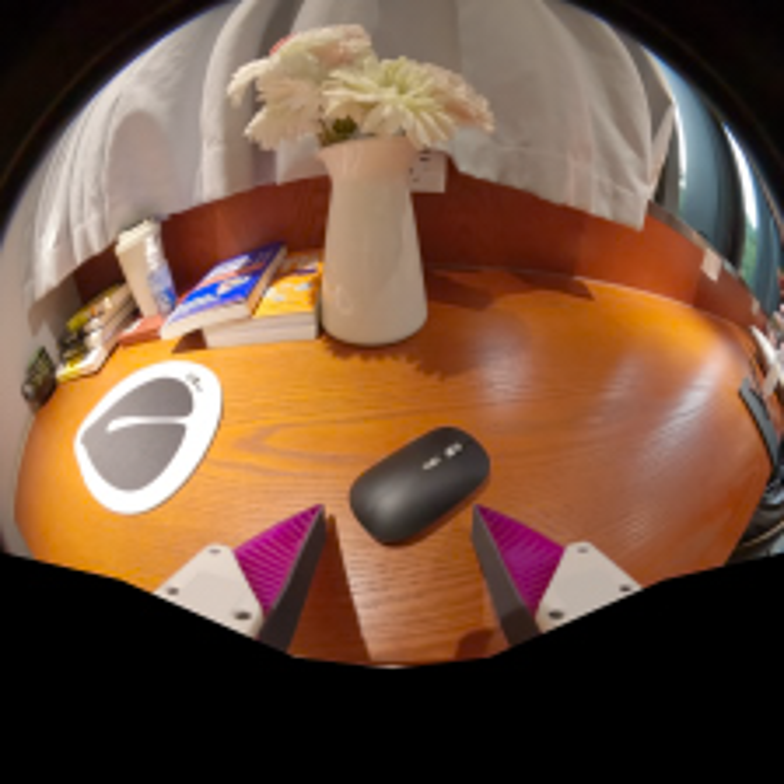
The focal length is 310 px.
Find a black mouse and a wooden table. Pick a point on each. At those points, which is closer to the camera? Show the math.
Black mouse: at (418, 488), depth ≈ 18.9 cm
Wooden table: at (526, 386), depth ≈ 29.5 cm
Compare the depths: 18.9 < 29.5
Answer: black mouse
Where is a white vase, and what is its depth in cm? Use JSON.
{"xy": [372, 239], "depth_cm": 27.1}
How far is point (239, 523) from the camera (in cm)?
19.2
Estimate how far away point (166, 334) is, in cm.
31.5
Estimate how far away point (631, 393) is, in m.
0.286
